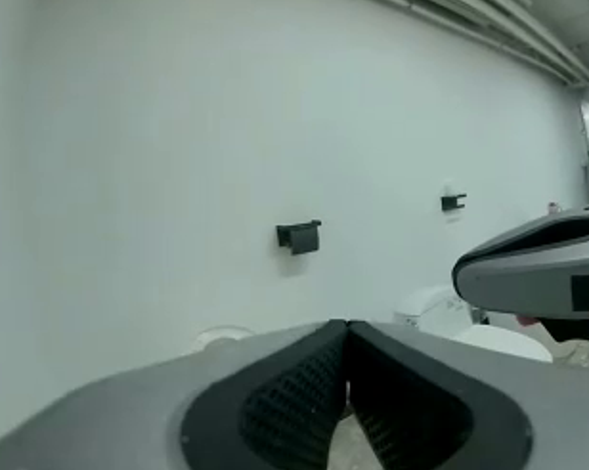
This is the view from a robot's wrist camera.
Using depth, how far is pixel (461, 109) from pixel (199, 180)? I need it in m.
Looks like 1.895 meters.

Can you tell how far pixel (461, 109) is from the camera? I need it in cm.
Somewhere near 180.3 centimeters.

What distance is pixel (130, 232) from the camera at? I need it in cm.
107.7 centimeters, roughly.

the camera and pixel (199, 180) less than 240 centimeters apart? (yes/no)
yes

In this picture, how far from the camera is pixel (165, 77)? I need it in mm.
Roughly 1068 millimeters.

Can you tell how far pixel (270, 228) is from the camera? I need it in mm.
Roughly 1294 millimeters.

